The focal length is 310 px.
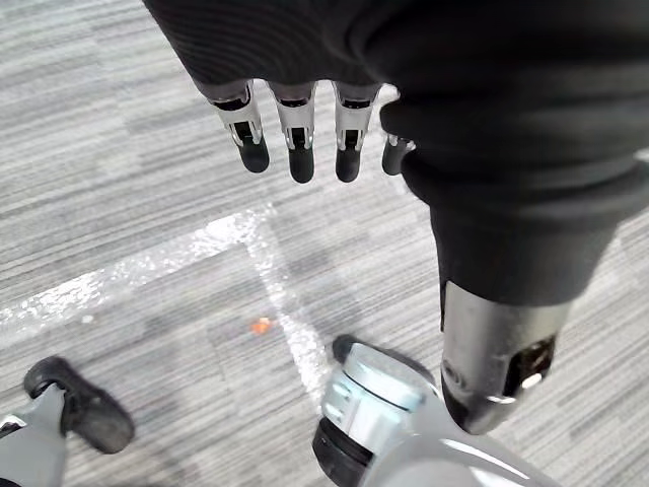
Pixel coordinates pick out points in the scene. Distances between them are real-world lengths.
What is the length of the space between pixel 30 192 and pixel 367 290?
0.621 metres

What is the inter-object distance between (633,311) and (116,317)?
3.615ft

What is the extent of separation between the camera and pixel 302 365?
570mm

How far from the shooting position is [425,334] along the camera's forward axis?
610mm

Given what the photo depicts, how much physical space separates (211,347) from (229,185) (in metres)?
0.302

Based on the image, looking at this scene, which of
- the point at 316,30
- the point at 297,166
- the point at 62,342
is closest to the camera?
the point at 316,30

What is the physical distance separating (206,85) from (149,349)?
563 mm

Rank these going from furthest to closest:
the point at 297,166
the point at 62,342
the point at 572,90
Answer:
the point at 62,342, the point at 297,166, the point at 572,90

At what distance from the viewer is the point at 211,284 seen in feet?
1.833

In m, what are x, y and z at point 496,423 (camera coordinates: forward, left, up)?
(0.096, -0.051, -0.054)

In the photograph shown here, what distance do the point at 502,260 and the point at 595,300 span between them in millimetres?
852

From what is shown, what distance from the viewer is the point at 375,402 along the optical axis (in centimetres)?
27.2

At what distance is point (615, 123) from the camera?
48 mm

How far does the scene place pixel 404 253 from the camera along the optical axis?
626 millimetres

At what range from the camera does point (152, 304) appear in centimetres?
54.1

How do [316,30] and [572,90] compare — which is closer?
[572,90]

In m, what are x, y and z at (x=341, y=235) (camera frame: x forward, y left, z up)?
(0.605, -0.016, 0.032)

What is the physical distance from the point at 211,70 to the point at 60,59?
0.731 m

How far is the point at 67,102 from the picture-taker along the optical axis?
0.554 meters

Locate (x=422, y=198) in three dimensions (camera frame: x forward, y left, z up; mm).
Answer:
(71, -21, 12)

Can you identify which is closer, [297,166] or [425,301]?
[297,166]

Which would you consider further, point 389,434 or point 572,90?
point 389,434

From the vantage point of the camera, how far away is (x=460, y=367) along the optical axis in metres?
0.086
